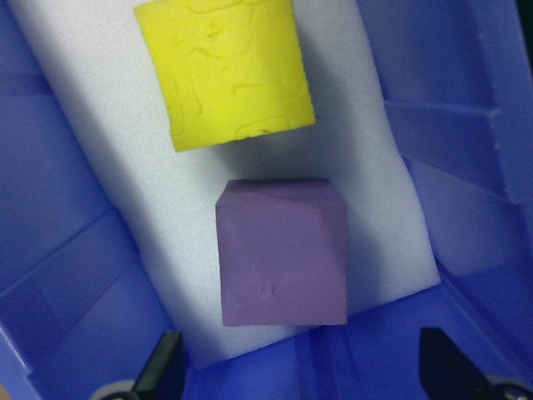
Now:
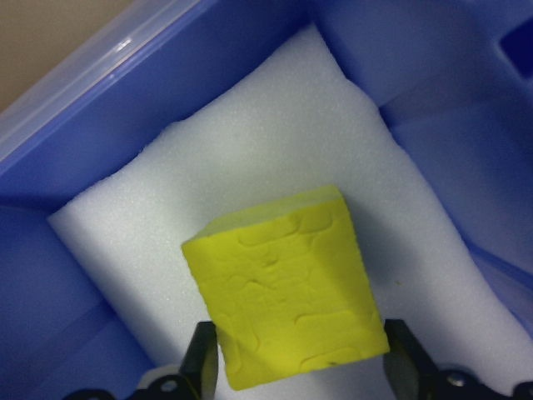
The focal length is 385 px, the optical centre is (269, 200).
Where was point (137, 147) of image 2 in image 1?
out of view
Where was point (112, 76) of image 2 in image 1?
out of view
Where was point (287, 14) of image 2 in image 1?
out of view
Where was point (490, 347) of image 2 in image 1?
[382, 187]
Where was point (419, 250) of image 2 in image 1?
[345, 88]
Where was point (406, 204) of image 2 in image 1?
[345, 41]
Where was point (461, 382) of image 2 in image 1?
on the gripper
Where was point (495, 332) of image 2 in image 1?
[390, 176]
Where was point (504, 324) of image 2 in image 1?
[399, 170]
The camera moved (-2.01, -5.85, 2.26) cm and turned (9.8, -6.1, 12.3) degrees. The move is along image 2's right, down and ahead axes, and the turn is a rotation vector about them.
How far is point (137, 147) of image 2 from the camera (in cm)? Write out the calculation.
In image 1: out of view, so can't triangulate
Depth ≈ 19.5 cm
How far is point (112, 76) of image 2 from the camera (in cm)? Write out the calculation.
In image 1: out of view, so can't triangulate
Depth ≈ 15.2 cm
